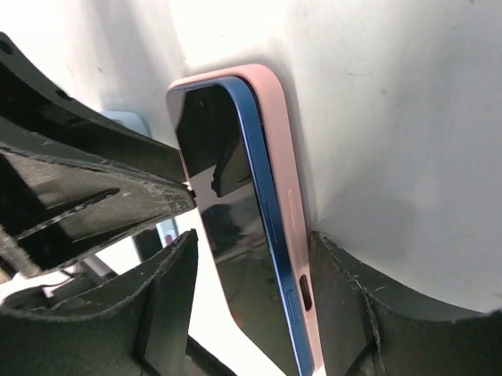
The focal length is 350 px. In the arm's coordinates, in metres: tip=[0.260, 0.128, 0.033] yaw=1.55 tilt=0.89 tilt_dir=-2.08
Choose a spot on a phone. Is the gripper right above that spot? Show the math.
Phone: at (229, 114)
Spot straight below the gripper: (253, 236)
Error right in the picture ≈ -0.006 m
Error up in the picture ≈ 0.053 m
Picture right, in the arm's axes = (cos(yaw), sin(yaw)) = (cos(1.55), sin(1.55)) = (0.021, 1.000)
Picture up, in the arm's axes = (-sin(yaw), cos(yaw)) = (-1.000, 0.021)
Move = error right × picture right + error up × picture up = -0.006 × (0.021, 1.000) + 0.053 × (-1.000, 0.021) = (-0.053, -0.005) m
New position = tip + move = (0.260, 0.128) + (-0.053, -0.005) = (0.207, 0.123) m
Distance to move = √((-0.053)² + (-0.005)²) = 0.053 m
Lined up (within 0.02 m)? 0.053 ≥ 0.02, so no
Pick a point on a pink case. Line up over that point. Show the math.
Pink case: at (263, 80)
Spot straight below the gripper: (253, 236)
Error right in the picture ≈ -0.002 m
Error up in the picture ≈ 0.063 m
Picture right, in the arm's axes = (cos(yaw), sin(yaw)) = (cos(1.55), sin(1.55)) = (0.021, 1.000)
Picture up, in the arm's axes = (-sin(yaw), cos(yaw)) = (-1.000, 0.021)
Move = error right × picture right + error up × picture up = -0.002 × (0.021, 1.000) + 0.063 × (-1.000, 0.021) = (-0.063, -0.001) m
New position = tip + move = (0.260, 0.128) + (-0.063, -0.001) = (0.197, 0.127) m
Distance to move = √((-0.063)² + (-0.001)²) = 0.063 m
Lined up already (within 0.02 m)? 0.063 ≥ 0.02, so no
